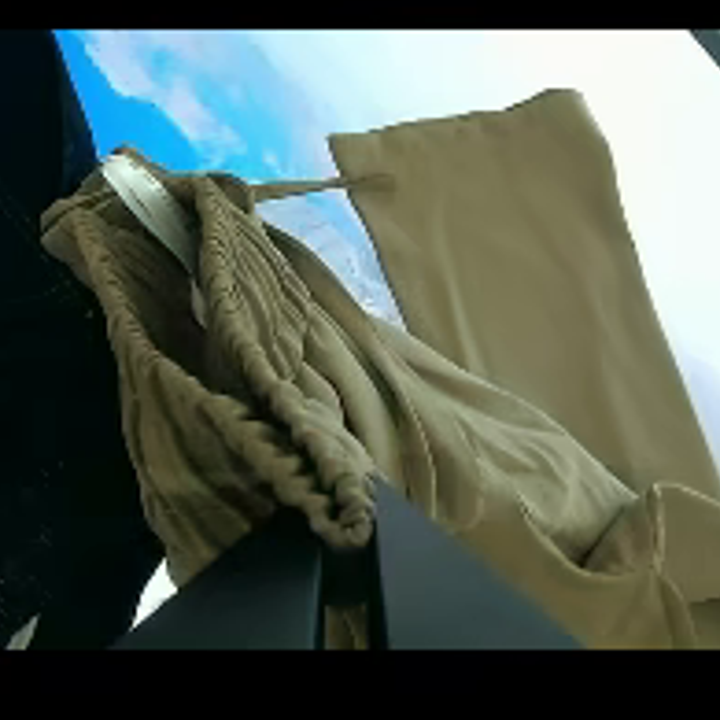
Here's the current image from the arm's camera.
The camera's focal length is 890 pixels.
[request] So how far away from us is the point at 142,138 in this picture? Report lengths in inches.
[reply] About 18.6 in from the camera.
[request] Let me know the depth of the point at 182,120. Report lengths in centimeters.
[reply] It's about 49.2 cm away.
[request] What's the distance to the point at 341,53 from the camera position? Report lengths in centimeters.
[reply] Roughly 57.2 cm.
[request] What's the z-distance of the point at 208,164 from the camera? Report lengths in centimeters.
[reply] Its depth is about 48.7 cm.
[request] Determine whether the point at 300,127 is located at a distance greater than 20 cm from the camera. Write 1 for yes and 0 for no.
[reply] 1
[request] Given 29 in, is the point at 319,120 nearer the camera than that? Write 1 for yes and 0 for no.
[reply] 1
